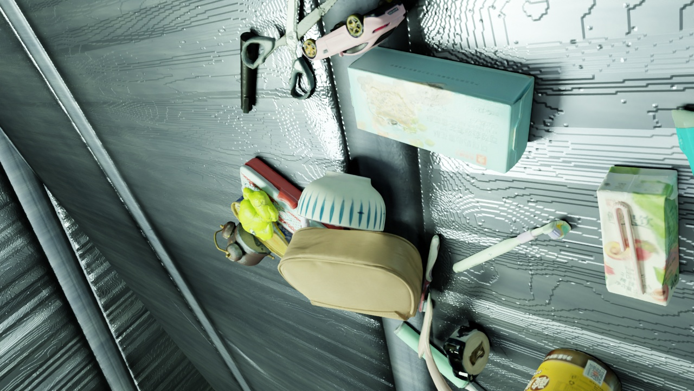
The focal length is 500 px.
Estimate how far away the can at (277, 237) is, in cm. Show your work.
Edges: (233, 202), (285, 252)
True size parallel to the image plane: about 12.9 cm
Apparent size = sqrt((285 - 233)^2 + (252 - 202)^2) = 72 px
Distance from the camera = focal length * true size / apparent size = 500 * 12.9 / 72 = 89.6 cm
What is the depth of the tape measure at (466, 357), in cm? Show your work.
Edges: (466, 326), (466, 381)
True size parallel to the image plane: about 7.9 cm
Apparent size = 381 - 326 = 55 px
Distance from the camera = focal length * true size / apparent size = 500 * 7.9 / 55 = 71.8 cm
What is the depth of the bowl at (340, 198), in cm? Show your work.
Edges: (298, 201), (385, 216)
True size parallel to the image plane: about 11.6 cm
Apparent size = sqrt((385 - 298)^2 + (216 - 201)^2) = 88 px
Distance from the camera = focal length * true size / apparent size = 500 * 11.6 / 88 = 65.9 cm
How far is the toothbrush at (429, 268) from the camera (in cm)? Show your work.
Edges: (437, 234), (422, 312)
True size parallel to the image plane: about 11.3 cm
Apparent size = sqrt((437 - 422)^2 + (312 - 234)^2) = 79 px
Distance from the camera = focal length * true size / apparent size = 500 * 11.3 / 79 = 71.5 cm
